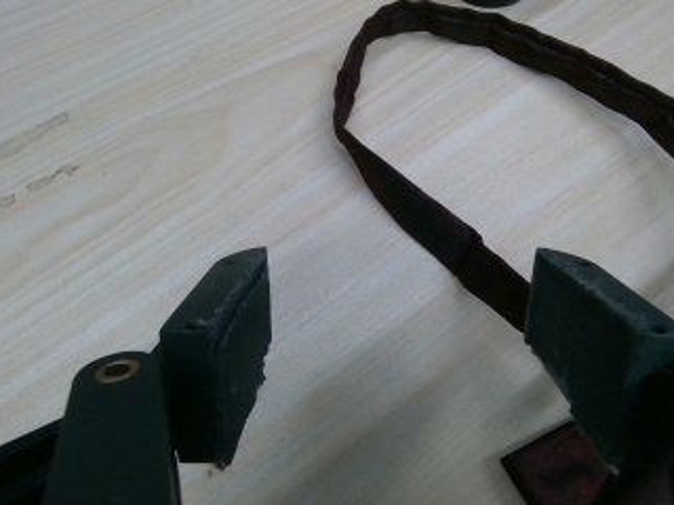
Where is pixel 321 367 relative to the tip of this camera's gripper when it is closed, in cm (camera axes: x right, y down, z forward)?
(-2.0, 2.5, 1.9)

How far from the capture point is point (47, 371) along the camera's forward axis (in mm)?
137

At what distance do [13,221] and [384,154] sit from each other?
0.13 meters

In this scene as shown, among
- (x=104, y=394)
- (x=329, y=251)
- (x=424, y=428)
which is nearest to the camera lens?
(x=104, y=394)

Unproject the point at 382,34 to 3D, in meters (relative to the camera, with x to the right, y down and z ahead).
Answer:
(0.019, -0.092, 0.191)

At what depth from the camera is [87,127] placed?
17.9 centimetres

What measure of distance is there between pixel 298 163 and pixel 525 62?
0.330ft

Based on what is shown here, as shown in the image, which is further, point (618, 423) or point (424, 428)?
point (424, 428)

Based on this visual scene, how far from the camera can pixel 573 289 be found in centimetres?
8.1

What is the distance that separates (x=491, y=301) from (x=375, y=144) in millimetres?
70

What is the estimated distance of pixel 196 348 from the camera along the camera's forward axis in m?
0.07

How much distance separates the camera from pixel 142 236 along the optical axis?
155 mm

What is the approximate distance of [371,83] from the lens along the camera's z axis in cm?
18.0

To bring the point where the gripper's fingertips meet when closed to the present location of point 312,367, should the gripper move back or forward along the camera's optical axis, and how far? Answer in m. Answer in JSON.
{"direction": "forward", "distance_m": 0.019}

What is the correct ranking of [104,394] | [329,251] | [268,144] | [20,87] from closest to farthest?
1. [104,394]
2. [329,251]
3. [268,144]
4. [20,87]

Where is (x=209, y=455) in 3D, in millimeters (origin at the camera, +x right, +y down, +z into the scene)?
(-20, 32, 73)

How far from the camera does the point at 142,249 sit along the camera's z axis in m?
0.15

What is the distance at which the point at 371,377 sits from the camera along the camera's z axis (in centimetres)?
12.9

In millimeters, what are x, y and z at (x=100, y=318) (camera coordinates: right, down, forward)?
(-72, 20, 143)

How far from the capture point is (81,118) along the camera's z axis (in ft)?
0.59

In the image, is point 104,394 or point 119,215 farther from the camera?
point 119,215

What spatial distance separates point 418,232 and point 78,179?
12.2cm

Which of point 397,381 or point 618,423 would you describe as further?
point 397,381

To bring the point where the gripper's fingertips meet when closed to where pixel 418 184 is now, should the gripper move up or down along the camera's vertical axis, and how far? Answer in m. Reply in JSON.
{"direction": "up", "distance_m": 0.031}

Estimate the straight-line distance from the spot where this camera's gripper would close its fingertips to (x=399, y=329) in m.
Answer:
0.03

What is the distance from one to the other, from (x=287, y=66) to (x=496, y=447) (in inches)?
6.19

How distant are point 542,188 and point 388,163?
5.4cm
